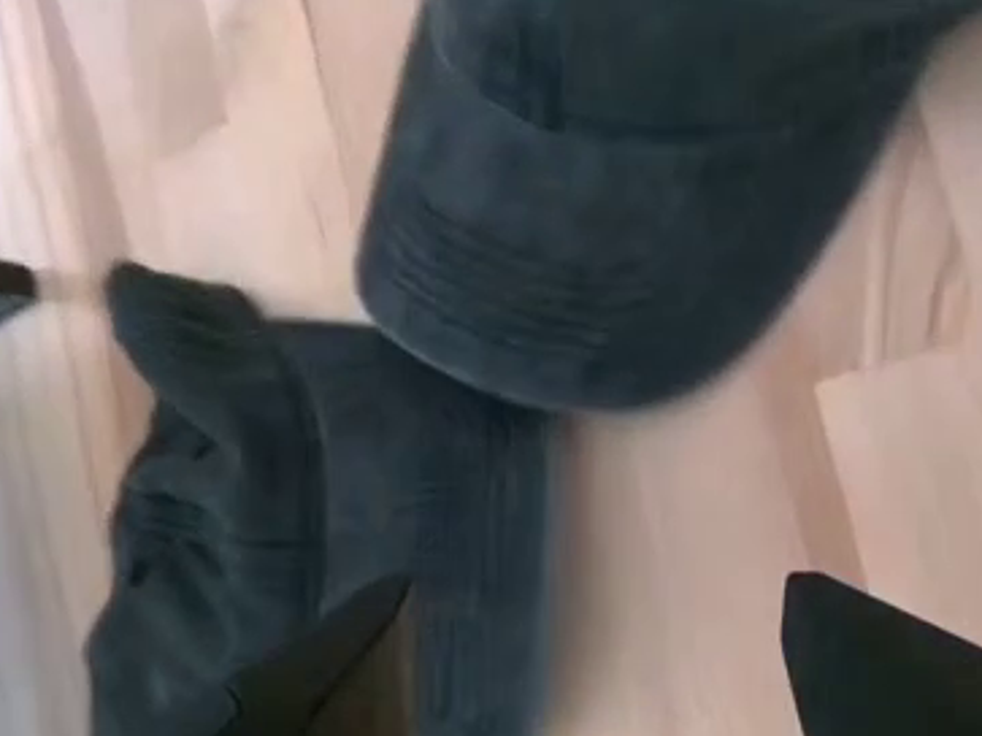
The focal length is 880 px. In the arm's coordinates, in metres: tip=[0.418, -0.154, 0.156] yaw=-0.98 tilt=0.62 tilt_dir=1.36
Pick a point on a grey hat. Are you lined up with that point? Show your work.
Grey hat: pixel (334, 472)
Going straight down, the gripper lands at: (813, 572)
Gap right in the picture ~ -0.139 m
Gap up in the picture ~ 0.030 m
Picture right, in the arm's axes = (cos(yaw), sin(yaw)) = (cos(-0.98), sin(-0.98)) = (0.557, -0.830)
Picture up, in the arm's axes = (-sin(yaw), cos(yaw)) = (0.830, 0.557)
Move = gap right * picture right + gap up * picture up = -0.139 * (0.557, -0.830) + 0.030 * (0.830, 0.557) = (-0.053, 0.132) m
Goal = tip + move = (0.418, -0.154) + (-0.053, 0.132) = (0.365, -0.022) m
Distance to move = sqrt((-0.053)**2 + 0.132**2) = 0.142 m
Lined up (within 0.02 m)? 0.142 >= 0.02, so no
